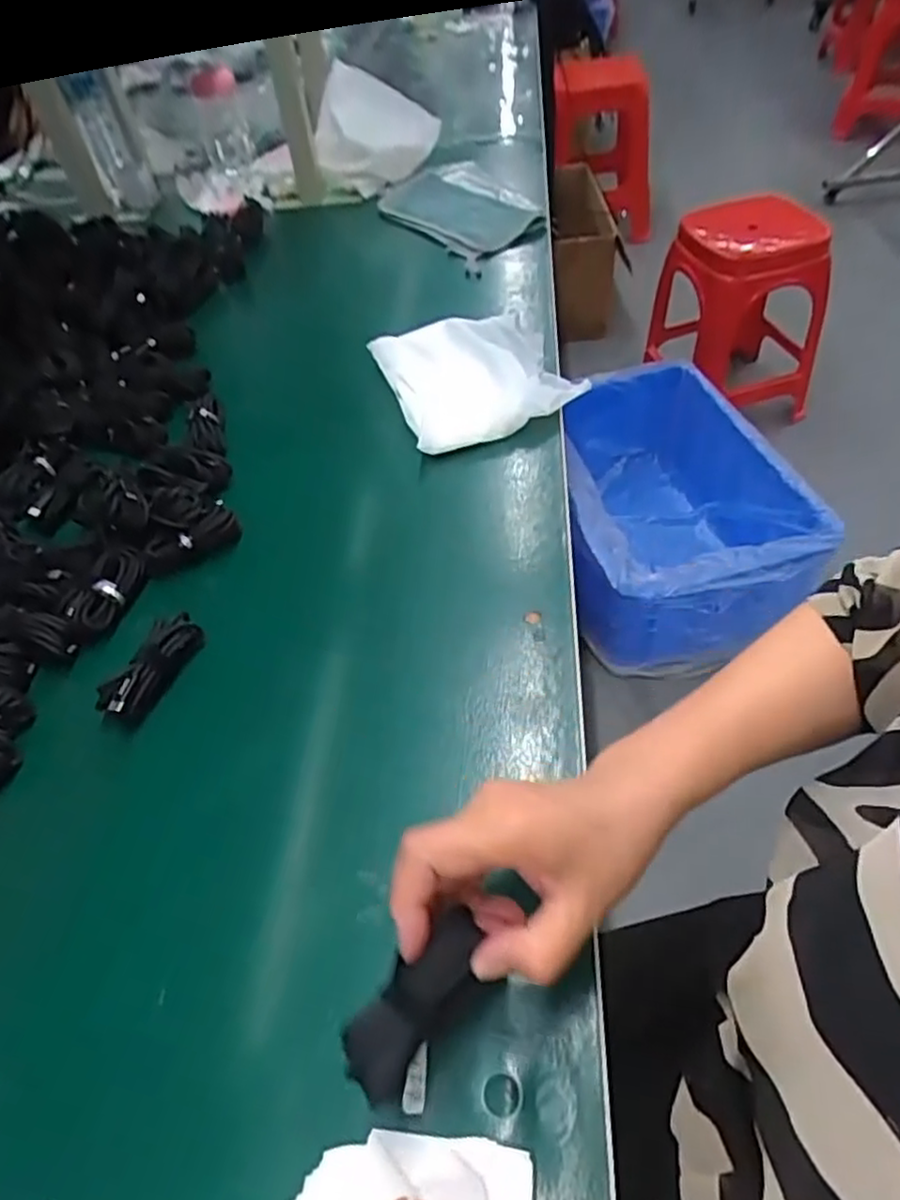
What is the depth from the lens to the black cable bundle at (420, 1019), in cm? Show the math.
Edge pixels: (470, 910), (359, 1087)
Physical span parallel to the image plane ≈ 8.5 cm
Span in pixels = sqrt((470 - 359)^2 + (1087 - 910)^2) = 209 px
Focal length ≈ 680 px
Depth = focal length * physical span / span in pixels = 680 * 8.5 / 209 = 27.7 cm
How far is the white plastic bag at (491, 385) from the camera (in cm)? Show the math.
Edge pixels: (411, 430), (589, 381)
Physical span parallel to the image plane ≈ 17.2 cm
Span in pixels = sqrt((589 - 411)^2 + (430 - 381)^2) = 185 px
Depth = focal length * physical span / span in pixels = 680 * 17.2 / 185 = 63.2 cm
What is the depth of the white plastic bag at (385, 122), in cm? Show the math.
Edge pixels: (365, 71), (328, 187)
Physical span parallel to the image plane ≈ 17.4 cm
Span in pixels = sqrt((365 - 328)^2 + (187 - 71)^2) = 122 px
Depth = focal length * physical span / span in pixels = 680 * 17.4 / 122 = 97.0 cm
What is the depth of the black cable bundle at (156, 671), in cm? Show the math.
Edge pixels: (194, 622), (106, 719)
Physical span parallel to the image plane ≈ 8.8 cm
Span in pixels = sqrt((194 - 106)^2 + (719 - 622)^2) = 131 px
Depth = focal length * physical span / span in pixels = 680 * 8.8 / 131 = 45.7 cm
